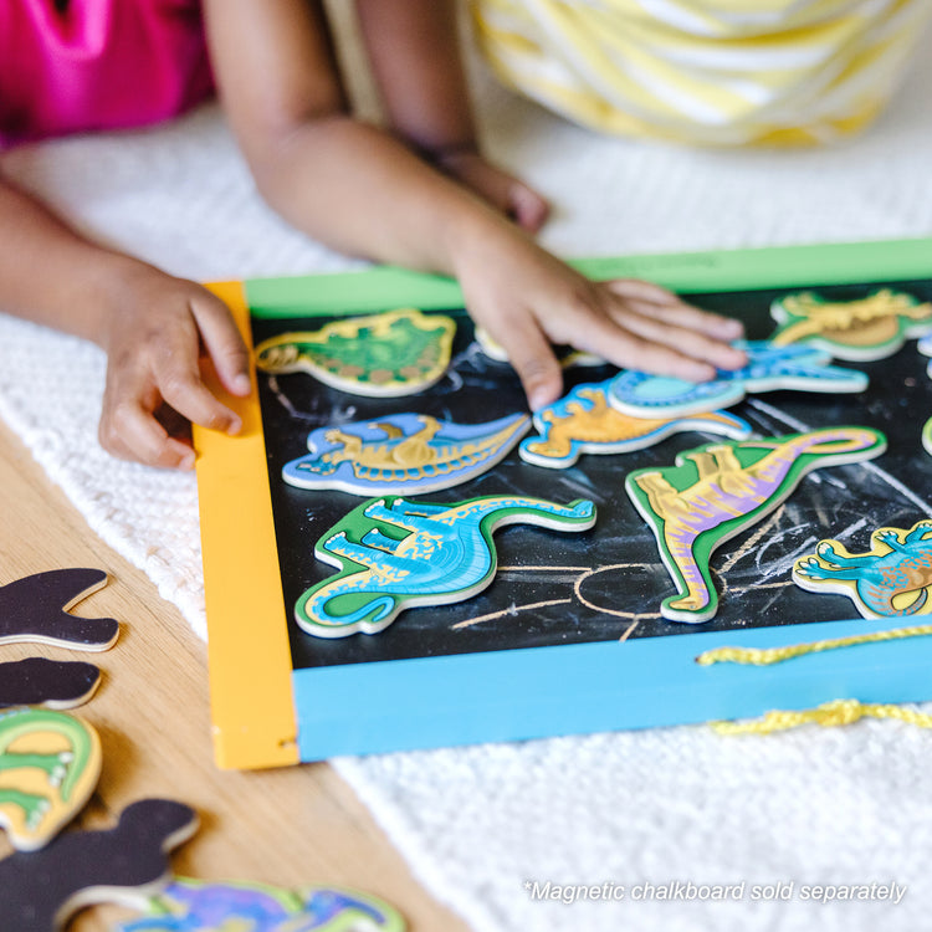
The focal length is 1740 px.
How far off is the blue dinosaur magnet seen at 416,557 from whoever took this picture in centimeters? No need to be exact. Just the number.
Answer:
54
How long is the blue dinosaur magnet seen at 416,557, measured along its longest visible side in centimeters? No need to be exact. Just the number.
Answer:
10
